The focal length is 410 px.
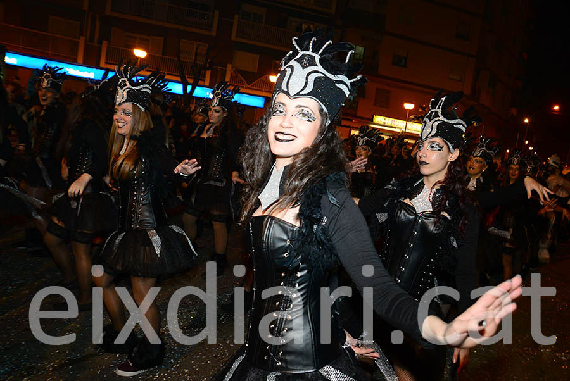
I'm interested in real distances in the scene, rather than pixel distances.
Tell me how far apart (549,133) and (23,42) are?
2512 inches

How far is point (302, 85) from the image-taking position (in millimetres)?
1978

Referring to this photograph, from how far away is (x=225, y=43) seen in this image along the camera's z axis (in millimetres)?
27391

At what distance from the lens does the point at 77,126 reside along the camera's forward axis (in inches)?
169

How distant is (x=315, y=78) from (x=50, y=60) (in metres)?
26.4

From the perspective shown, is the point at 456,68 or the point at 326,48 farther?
the point at 456,68

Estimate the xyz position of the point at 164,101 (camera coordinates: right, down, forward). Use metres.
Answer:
(-1.33, -0.98, 4.51)

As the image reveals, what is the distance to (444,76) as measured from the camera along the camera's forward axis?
3186cm

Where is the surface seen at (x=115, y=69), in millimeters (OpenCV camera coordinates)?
(-1669, -1188, 4031)

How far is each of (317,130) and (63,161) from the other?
13.5ft

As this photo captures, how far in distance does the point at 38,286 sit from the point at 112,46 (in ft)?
77.1

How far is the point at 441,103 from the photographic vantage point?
11.5 feet

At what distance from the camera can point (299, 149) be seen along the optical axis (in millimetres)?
1988

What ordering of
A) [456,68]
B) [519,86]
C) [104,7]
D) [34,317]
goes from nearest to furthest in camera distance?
[34,317]
[104,7]
[456,68]
[519,86]

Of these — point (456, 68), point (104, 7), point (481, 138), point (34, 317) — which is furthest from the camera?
point (456, 68)

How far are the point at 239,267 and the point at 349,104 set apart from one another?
15.2ft

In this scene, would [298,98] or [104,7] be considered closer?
[298,98]

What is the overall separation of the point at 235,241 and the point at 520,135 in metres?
60.6

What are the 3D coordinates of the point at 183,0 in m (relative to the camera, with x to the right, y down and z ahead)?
(-6.68, -12.54, 27.05)

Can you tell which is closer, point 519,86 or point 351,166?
point 351,166

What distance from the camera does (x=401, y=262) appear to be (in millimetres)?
3039

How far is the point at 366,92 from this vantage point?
29547 mm

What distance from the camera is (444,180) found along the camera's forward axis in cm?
327
